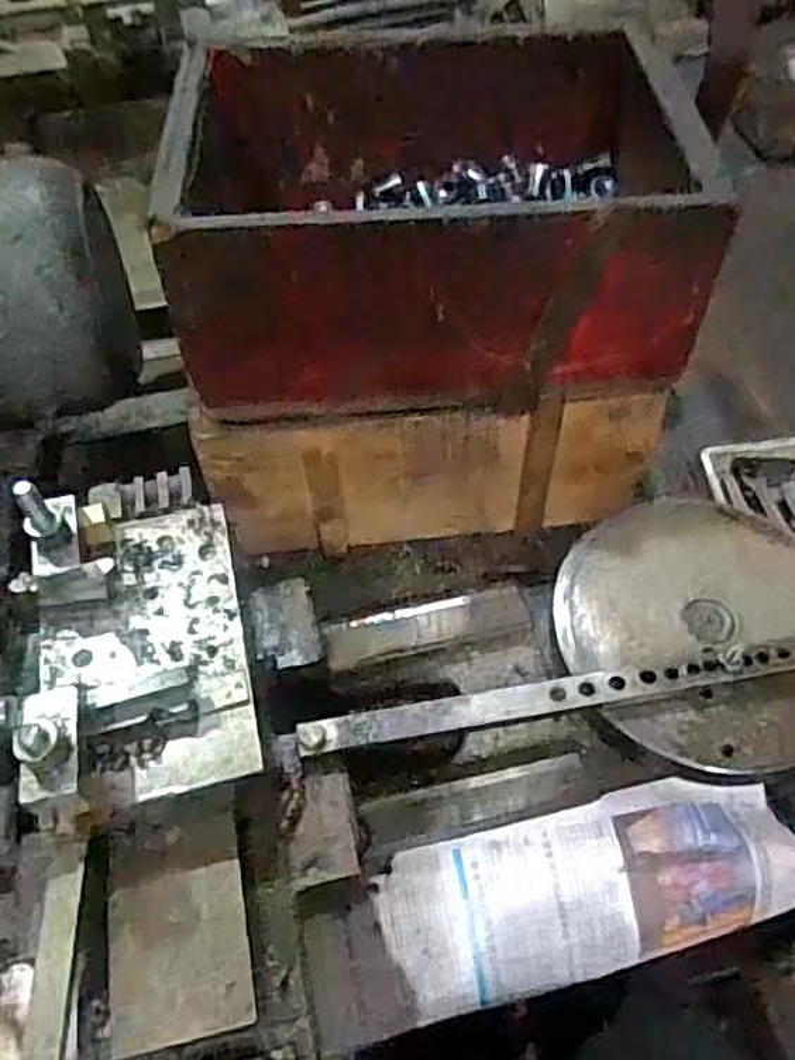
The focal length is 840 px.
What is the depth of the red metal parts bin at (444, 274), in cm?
61.4
